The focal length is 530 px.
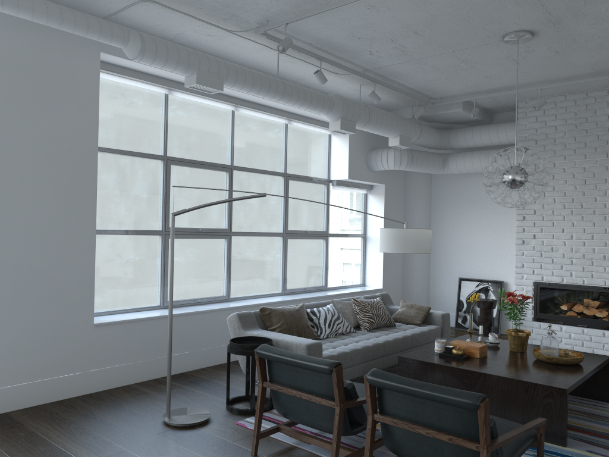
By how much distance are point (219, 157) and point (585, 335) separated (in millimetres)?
19116

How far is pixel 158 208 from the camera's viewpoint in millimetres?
20482

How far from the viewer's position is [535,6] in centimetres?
413

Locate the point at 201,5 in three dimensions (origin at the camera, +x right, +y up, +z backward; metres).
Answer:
(-0.83, 1.79, -4.24)

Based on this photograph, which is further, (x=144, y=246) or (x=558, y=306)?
(x=144, y=246)

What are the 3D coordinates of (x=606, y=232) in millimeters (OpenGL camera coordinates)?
(3603, -53, -6296)

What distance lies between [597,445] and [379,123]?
4173mm

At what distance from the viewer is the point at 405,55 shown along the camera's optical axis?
5.32m

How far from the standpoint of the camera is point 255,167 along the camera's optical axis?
82.2 feet

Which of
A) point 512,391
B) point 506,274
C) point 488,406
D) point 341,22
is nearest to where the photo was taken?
point 488,406

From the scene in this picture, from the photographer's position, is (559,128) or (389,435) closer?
(389,435)

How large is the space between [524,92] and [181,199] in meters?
16.7

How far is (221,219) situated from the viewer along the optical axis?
76.7ft

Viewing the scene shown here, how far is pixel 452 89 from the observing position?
654 cm

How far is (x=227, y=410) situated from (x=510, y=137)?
208 inches

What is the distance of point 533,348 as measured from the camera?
4.47 metres

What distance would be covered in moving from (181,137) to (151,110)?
1.60 m

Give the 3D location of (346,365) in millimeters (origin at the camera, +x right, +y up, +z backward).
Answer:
(361, -1175, -4540)

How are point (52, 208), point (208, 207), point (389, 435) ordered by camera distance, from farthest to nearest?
point (208, 207) > point (52, 208) > point (389, 435)

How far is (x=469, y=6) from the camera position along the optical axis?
4159 millimetres

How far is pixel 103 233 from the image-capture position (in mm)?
4939

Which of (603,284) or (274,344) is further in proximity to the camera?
(603,284)

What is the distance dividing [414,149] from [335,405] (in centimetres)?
525
